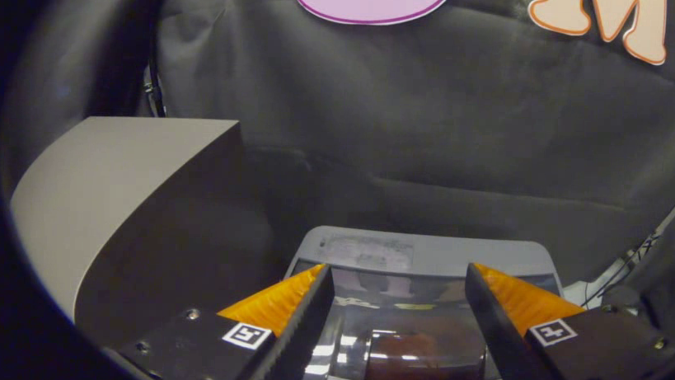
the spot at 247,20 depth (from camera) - 34.4 centimetres.
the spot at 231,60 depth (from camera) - 40.2 centimetres.
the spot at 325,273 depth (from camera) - 15.2 centimetres.
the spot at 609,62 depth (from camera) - 19.4 centimetres.
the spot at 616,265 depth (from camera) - 45.9 centimetres.
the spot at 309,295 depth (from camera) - 12.3 centimetres.
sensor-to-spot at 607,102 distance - 24.0 centimetres.
